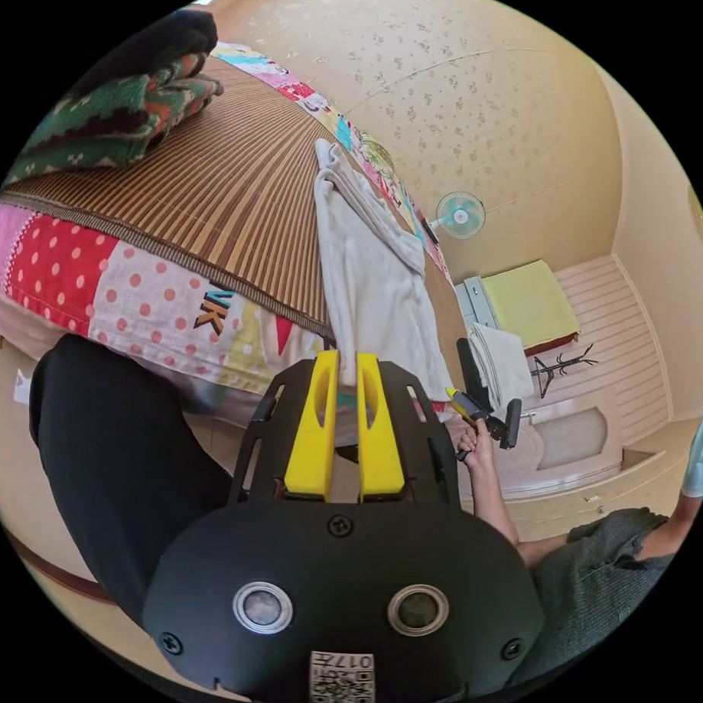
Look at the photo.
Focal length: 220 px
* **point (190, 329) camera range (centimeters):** 13.6
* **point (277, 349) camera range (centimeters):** 19.5
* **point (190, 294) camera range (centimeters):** 13.1
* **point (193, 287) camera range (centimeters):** 13.2
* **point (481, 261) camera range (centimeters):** 209.0
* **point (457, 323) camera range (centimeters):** 109.1
